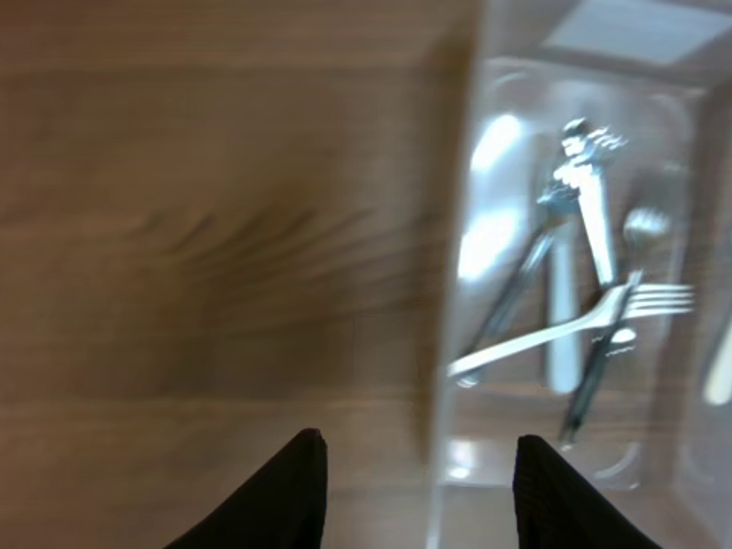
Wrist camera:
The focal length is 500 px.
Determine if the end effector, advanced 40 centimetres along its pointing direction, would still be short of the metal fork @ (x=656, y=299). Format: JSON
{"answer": false}
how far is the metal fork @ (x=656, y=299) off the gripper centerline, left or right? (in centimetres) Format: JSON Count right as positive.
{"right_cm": 16.7}
